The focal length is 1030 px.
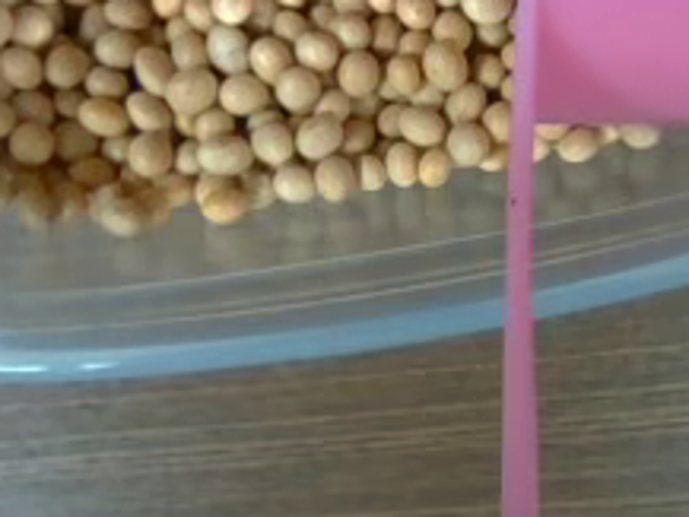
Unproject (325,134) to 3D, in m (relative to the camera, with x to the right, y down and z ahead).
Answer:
(-0.002, -0.019, 0.159)

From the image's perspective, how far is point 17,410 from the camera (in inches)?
9.11

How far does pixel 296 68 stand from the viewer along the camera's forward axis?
6.30 inches

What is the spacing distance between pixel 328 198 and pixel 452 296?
3.1 centimetres

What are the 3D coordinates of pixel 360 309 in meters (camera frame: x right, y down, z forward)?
(0.003, 0.007, 0.139)

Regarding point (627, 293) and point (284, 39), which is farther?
point (284, 39)

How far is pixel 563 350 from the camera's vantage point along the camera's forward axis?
218 mm

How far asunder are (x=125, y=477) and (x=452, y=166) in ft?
0.387

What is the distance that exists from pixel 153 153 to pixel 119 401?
0.081 meters

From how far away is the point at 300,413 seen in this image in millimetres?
227

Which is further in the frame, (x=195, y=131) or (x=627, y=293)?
(x=195, y=131)

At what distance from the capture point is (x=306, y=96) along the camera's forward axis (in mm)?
159

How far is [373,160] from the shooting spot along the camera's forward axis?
0.529 ft

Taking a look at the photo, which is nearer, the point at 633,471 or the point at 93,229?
the point at 93,229

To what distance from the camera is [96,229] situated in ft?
0.530

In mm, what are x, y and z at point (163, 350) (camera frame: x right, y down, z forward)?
(-23, 12, 141)

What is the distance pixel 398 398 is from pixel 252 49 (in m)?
0.093

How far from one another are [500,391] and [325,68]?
9.3cm

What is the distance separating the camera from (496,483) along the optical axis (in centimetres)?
23.1

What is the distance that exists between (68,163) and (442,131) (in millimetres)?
59

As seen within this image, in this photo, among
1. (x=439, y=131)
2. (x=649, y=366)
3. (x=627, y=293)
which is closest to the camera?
(x=627, y=293)

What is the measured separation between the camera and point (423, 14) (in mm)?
157

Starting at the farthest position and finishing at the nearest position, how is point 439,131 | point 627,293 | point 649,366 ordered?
point 649,366 > point 439,131 > point 627,293
